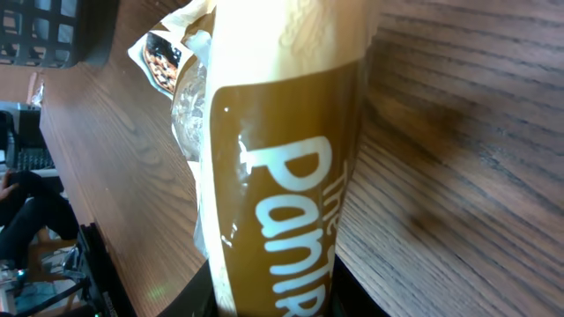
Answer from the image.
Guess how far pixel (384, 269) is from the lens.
approx. 0.151 metres
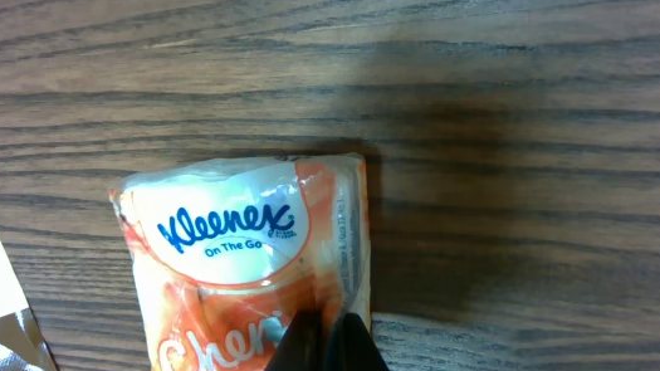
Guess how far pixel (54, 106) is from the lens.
approx. 0.115 metres
